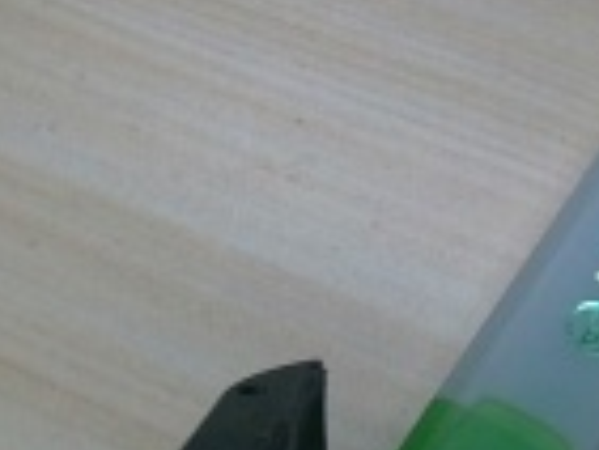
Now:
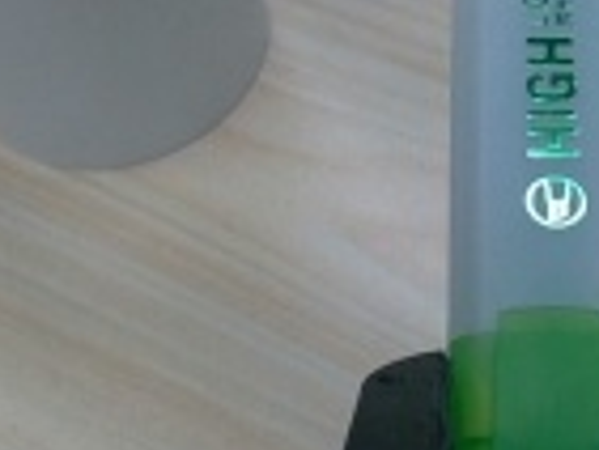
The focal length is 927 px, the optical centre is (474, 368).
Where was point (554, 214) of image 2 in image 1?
moved
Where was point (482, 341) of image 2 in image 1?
moved
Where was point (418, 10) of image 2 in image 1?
out of view
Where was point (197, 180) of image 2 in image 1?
out of view
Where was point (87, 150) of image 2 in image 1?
out of view
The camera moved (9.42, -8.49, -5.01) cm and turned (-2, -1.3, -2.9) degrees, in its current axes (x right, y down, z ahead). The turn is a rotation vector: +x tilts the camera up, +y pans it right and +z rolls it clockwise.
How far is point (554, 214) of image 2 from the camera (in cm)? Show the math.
In image 1: it moved, so can't triangulate
Depth ≈ 10.7 cm
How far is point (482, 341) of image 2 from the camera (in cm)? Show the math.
In image 1: it moved, so can't triangulate
Depth ≈ 9.9 cm
